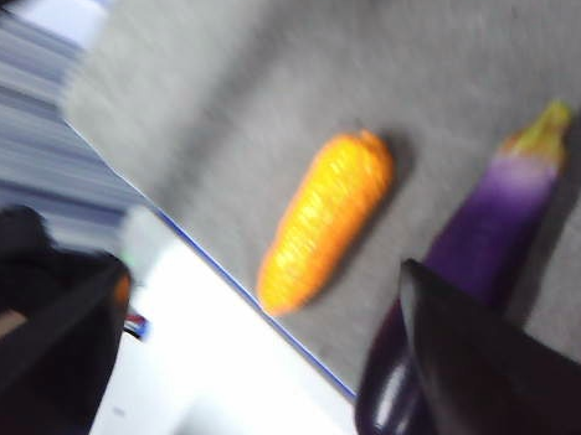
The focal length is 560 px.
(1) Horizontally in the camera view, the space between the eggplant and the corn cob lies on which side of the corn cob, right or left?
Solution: Right.
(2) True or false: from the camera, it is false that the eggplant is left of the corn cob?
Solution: True.
